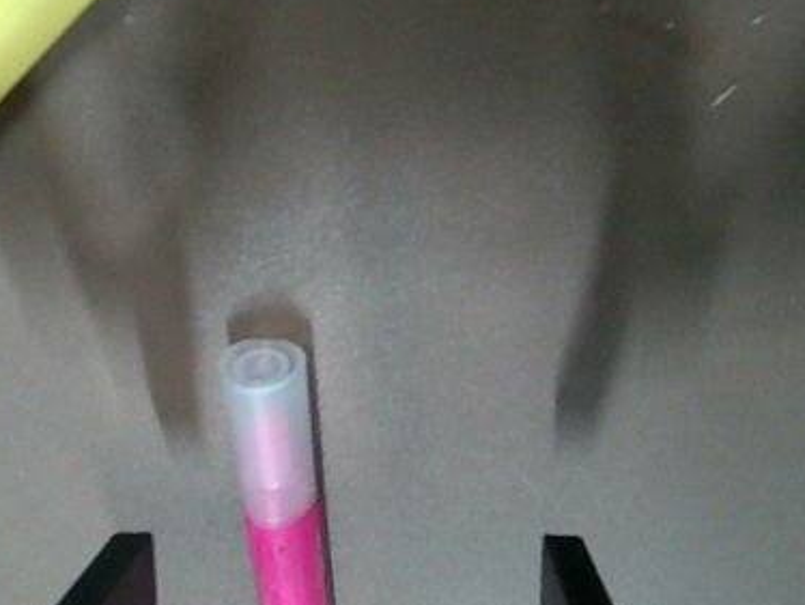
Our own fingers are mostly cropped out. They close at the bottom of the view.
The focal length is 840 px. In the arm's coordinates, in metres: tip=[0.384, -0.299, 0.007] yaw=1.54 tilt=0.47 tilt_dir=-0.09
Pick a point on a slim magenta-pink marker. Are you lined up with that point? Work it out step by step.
Slim magenta-pink marker: at (265, 371)
Spot straight below the gripper: (352, 521)
Gap right in the image ≈ -0.013 m
Gap up in the image ≈ 0.050 m
Image right, in the arm's axes = (cos(yaw), sin(yaw)) = (cos(1.54), sin(1.54)) = (0.031, 1.000)
Image up, in the arm's axes = (-sin(yaw), cos(yaw)) = (-1.000, 0.031)
Move = gap right × image right + gap up × image up = -0.013 × (0.031, 1.000) + 0.050 × (-1.000, 0.031) = (-0.050, -0.011) m
Target = tip + move = (0.384, -0.299) + (-0.050, -0.011) = (0.334, -0.310) m
Length of the move = √((-0.050)² + (-0.011)²) = 0.051 m
Lined up (within 0.02 m)? 0.051 ≥ 0.02, so no
